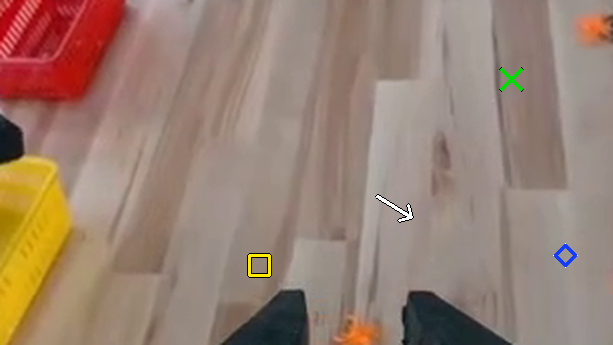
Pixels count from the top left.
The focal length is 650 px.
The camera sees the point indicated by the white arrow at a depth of 430 millimeters.
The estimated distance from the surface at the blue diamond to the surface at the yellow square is 193 millimeters.
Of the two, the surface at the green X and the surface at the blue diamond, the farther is the surface at the green X.
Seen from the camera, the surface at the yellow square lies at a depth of 428 millimeters.
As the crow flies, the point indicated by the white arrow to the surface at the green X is 143 millimeters.
